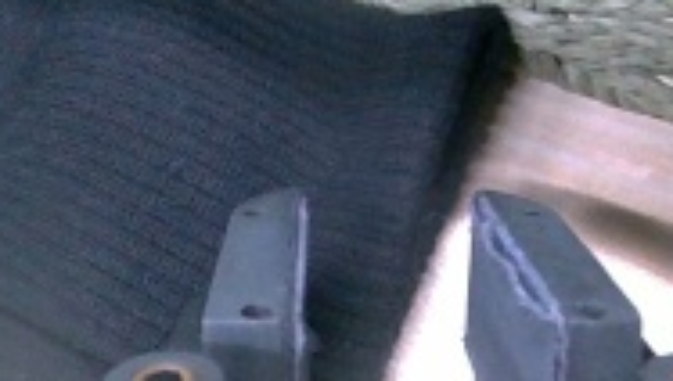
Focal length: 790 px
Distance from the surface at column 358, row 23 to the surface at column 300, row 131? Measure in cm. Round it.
2 cm
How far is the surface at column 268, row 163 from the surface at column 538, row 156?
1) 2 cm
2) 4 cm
2
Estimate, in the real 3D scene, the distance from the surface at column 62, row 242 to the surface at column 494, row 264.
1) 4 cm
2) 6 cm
2
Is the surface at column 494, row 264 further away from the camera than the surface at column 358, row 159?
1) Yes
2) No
2
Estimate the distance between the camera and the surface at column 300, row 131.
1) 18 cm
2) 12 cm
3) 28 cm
2
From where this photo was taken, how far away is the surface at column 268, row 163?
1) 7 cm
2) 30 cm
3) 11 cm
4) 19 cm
3
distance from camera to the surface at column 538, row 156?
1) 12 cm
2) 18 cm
1
